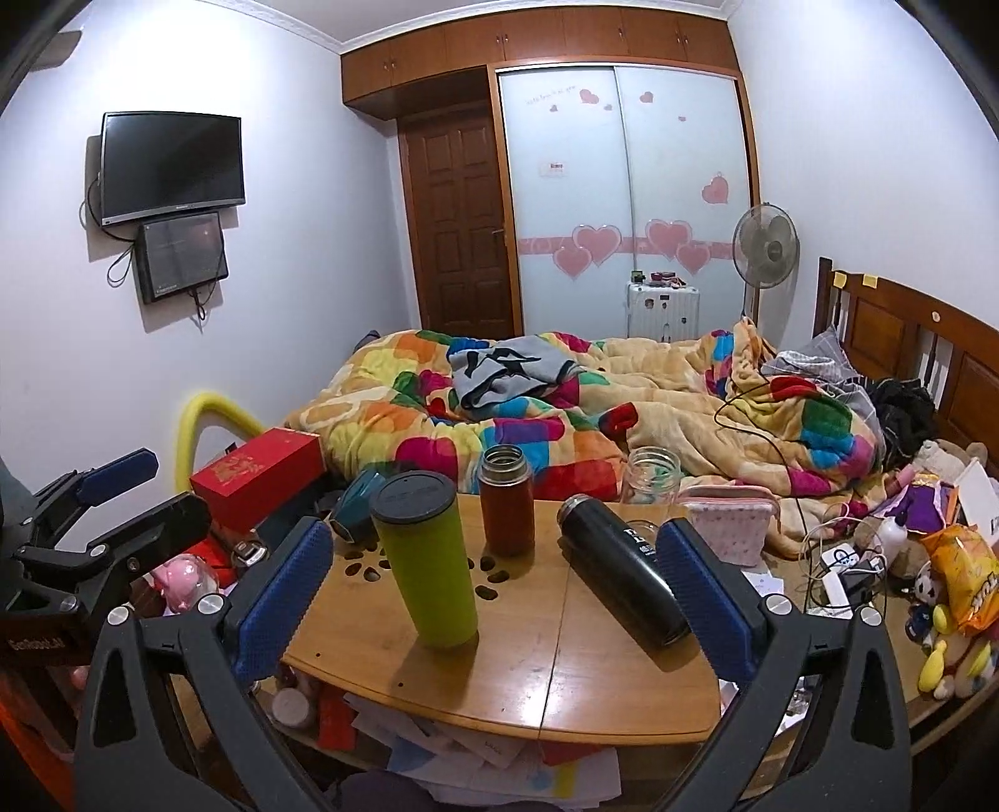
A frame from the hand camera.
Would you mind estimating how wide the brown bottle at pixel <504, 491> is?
roughly 5.7 cm
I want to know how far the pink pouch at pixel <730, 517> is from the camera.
roughly 53.5 cm
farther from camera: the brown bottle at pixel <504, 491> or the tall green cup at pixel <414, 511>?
the brown bottle
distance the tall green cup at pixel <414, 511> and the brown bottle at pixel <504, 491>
roughly 16.5 cm
